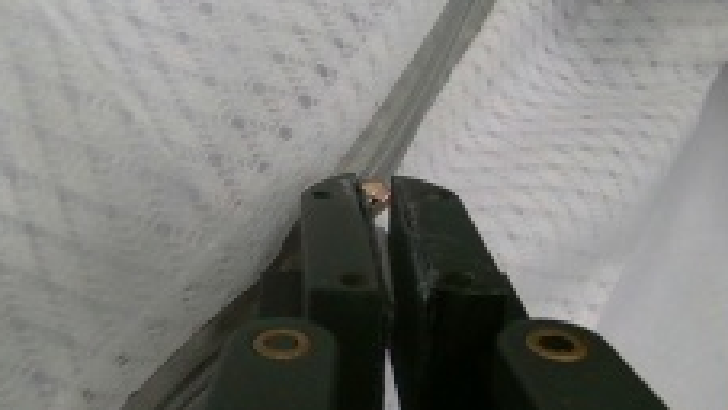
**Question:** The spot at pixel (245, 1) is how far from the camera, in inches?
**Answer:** about 5.3 inches

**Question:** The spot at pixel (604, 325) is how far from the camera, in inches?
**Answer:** about 7.1 inches

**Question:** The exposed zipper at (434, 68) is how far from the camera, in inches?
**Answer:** about 6.4 inches

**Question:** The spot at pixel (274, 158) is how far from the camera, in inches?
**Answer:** about 4.9 inches

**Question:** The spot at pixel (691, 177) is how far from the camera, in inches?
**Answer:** about 8.6 inches

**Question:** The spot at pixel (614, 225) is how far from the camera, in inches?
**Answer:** about 7.1 inches

